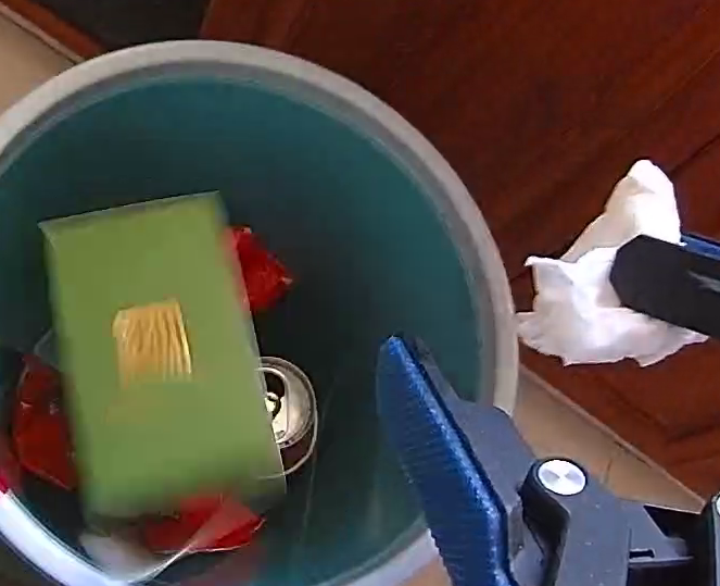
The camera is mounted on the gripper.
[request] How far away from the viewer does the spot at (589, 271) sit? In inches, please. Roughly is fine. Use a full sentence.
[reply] The spot at (589, 271) is at a depth of 6 inches.
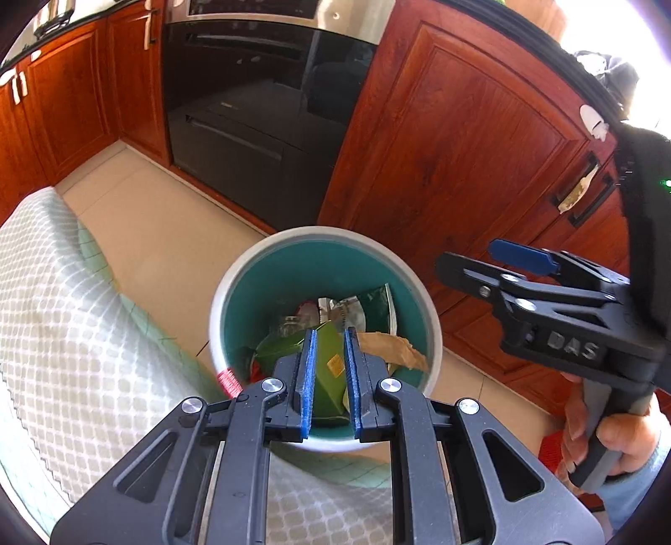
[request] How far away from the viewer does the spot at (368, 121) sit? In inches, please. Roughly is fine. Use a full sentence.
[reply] The spot at (368, 121) is at a depth of 14 inches.
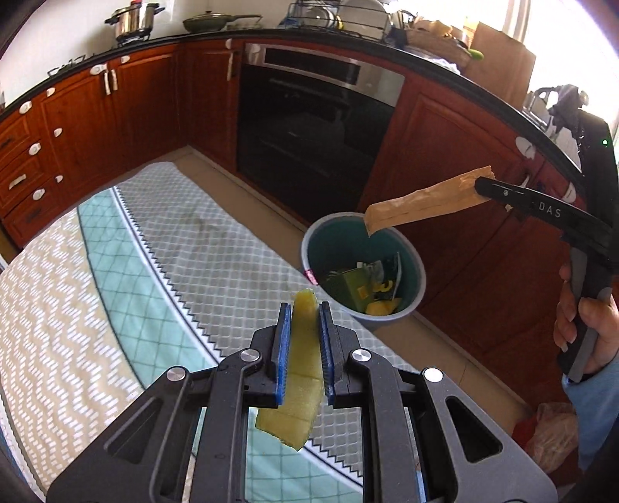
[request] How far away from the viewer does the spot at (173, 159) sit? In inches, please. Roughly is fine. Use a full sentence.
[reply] The spot at (173, 159) is at a depth of 46 inches.
